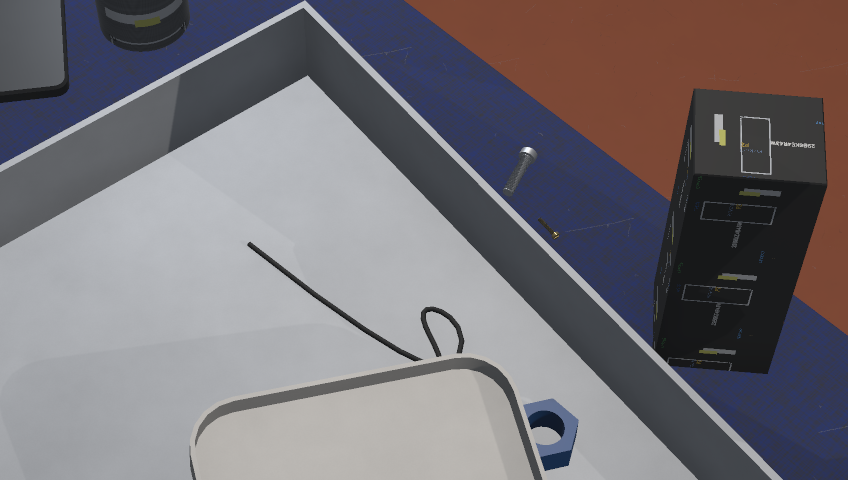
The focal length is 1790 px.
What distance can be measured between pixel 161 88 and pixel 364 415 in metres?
0.28

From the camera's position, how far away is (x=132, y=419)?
1.14 m

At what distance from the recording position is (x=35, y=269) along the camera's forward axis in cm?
121.1

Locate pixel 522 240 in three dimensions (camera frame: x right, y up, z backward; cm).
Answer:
(6.4, 0.0, -115.6)

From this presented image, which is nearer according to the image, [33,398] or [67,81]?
[33,398]

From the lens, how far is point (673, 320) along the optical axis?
44.54 inches

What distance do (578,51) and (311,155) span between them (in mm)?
1266

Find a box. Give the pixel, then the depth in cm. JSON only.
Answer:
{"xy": [737, 228], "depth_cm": 104.8}

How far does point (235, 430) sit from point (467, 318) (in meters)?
0.19

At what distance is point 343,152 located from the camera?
4.178 ft

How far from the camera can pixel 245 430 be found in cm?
108.4

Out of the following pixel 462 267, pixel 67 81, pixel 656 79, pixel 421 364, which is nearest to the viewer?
pixel 421 364

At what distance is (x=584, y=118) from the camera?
2.42 m

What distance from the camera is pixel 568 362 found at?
117.3 centimetres

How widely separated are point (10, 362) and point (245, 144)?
23.3 centimetres

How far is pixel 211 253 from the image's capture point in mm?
1220

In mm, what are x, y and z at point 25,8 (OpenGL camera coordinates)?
(-298, 173, -1339)

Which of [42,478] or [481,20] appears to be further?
[481,20]
